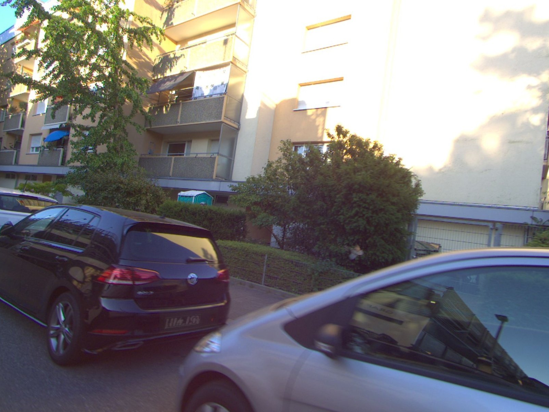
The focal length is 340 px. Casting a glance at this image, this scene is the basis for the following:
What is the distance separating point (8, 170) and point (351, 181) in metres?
28.1

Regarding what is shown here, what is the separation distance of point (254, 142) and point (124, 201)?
6641 millimetres

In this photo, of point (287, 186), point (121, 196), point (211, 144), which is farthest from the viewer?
point (211, 144)

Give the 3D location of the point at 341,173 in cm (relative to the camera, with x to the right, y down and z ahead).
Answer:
(138, -64, 690)

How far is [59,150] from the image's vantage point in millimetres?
21328

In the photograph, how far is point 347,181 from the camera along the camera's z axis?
673 centimetres

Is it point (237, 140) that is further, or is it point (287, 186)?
point (237, 140)

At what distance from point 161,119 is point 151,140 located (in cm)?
183

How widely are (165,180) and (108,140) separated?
3214 mm

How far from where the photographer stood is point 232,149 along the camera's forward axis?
16.6 metres

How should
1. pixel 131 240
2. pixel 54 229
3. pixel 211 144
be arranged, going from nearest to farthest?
pixel 131 240
pixel 54 229
pixel 211 144

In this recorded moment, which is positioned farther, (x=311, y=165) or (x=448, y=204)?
(x=448, y=204)

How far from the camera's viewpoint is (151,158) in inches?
738

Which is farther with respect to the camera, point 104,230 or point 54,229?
point 54,229

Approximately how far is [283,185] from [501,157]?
7745mm

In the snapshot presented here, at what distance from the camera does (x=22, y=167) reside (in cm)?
2383

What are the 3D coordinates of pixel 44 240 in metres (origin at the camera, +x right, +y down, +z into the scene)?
(-2.60, 0.38, 3.91)

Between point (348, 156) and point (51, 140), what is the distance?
1970 centimetres

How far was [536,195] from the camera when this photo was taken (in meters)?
11.0

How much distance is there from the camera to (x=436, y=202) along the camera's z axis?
12794 mm

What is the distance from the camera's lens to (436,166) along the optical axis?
13.0m

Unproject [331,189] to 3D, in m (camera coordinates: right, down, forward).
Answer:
(1.20, -0.34, 7.10)

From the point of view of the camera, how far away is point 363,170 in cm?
701
